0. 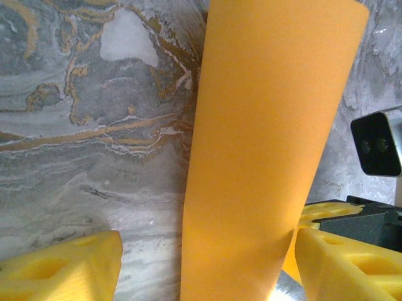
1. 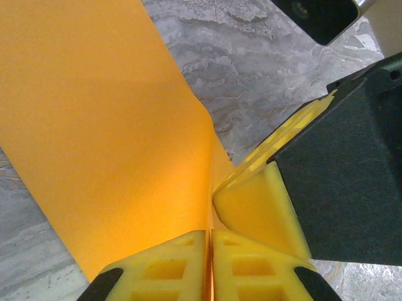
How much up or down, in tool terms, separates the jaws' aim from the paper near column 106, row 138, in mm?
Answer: Up: 24 mm
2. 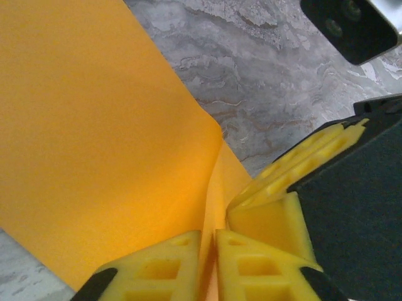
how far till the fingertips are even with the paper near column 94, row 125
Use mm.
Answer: Approx. 30 mm
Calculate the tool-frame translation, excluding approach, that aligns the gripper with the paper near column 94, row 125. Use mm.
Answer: Left: 48 mm and up: 36 mm
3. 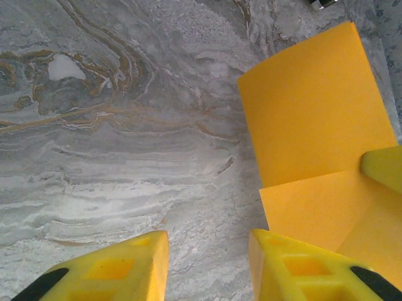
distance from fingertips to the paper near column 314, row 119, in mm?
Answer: Approx. 131 mm
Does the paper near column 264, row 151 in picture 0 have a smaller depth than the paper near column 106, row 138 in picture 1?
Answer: Yes
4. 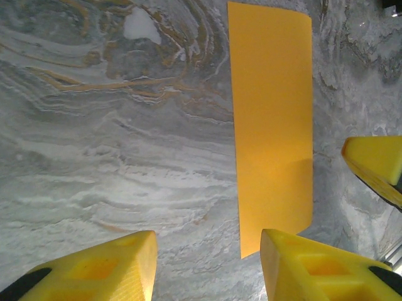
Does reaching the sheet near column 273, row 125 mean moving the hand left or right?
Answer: Right
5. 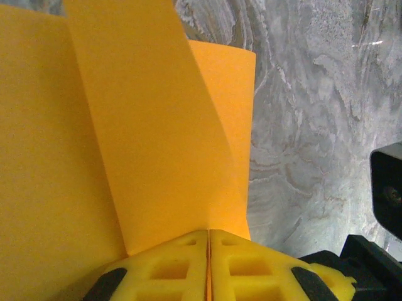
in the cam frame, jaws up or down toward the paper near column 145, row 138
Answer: Up
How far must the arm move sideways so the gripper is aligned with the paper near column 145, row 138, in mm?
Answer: Left: 16 mm
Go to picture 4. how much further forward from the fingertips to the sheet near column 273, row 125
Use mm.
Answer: Approx. 132 mm
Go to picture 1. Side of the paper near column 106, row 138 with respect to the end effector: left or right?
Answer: Left
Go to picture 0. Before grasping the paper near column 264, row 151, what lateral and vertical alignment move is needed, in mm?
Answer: Right: 18 mm and up: 38 mm
